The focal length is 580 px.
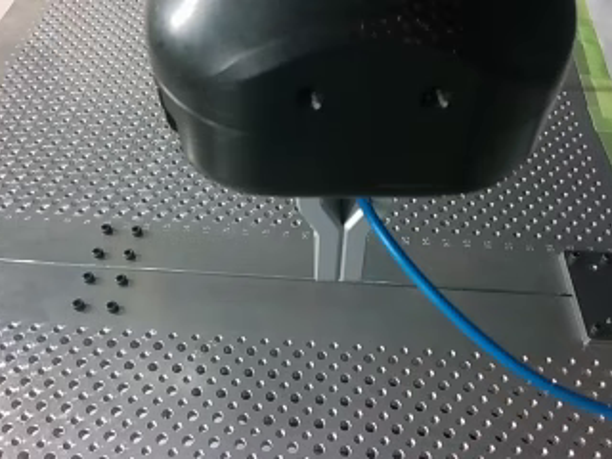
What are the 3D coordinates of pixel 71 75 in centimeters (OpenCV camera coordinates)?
(-29.8, -19.6, 74.2)

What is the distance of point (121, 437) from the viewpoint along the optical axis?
0.438 m

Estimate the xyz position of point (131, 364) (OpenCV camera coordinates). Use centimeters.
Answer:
(-14.6, 11.2, 47.8)

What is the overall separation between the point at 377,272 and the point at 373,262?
1.2cm

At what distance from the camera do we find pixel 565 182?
0.638 metres

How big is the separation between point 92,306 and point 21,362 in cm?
7.2

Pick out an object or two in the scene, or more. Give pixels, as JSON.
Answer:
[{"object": "cable", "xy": [456, 324]}]

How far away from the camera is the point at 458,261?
0.561m

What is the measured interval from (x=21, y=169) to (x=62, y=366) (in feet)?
0.847

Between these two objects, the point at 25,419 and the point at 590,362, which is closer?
the point at 25,419

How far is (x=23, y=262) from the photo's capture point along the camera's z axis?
0.544m

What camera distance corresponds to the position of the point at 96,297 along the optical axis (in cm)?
52.1

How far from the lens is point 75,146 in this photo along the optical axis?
0.654 meters

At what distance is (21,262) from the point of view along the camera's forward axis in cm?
54.4

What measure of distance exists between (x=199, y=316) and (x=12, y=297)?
171 millimetres

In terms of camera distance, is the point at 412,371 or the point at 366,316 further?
the point at 366,316

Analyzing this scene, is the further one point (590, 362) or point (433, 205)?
point (433, 205)

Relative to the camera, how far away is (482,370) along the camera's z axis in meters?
0.485
